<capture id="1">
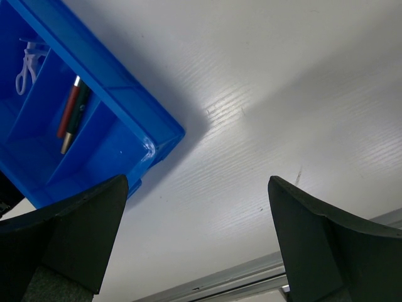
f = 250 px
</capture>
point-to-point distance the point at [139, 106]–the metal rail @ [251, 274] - 264 mm.
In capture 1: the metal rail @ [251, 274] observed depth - 335 mm.
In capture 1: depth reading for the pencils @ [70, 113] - 344 mm.
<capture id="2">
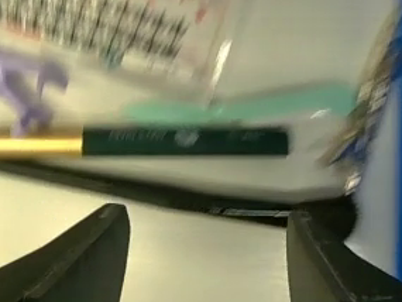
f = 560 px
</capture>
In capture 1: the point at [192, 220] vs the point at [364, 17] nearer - The point at [364, 17].
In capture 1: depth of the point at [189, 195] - 333 mm.
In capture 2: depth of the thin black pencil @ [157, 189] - 259 mm.
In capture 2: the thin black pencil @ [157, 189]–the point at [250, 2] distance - 95 mm.
